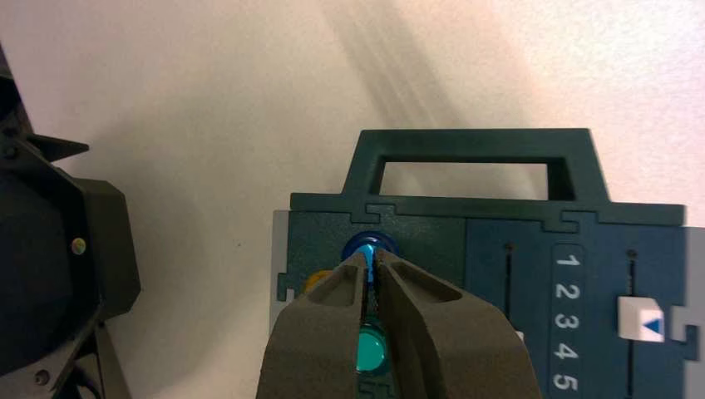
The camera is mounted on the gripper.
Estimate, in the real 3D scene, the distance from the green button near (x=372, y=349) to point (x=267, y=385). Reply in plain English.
The estimated distance from point (x=267, y=385) to the green button near (x=372, y=349) is 13.0 cm.
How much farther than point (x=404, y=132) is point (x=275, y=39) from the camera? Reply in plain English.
Along the optical axis, point (x=275, y=39) lies beyond point (x=404, y=132) by 11.3 cm.
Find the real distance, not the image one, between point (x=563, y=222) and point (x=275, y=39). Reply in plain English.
The vector from point (x=563, y=222) to point (x=275, y=39) has a length of 26.4 cm.
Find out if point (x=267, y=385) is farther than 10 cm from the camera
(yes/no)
no
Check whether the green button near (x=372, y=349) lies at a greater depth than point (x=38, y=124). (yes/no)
no
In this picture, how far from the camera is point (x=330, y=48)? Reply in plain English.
The scene depth at point (x=330, y=48) is 29.8 cm.
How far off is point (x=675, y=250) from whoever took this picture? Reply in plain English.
From where the picture was taken, point (x=675, y=250) is about 16.6 cm away.
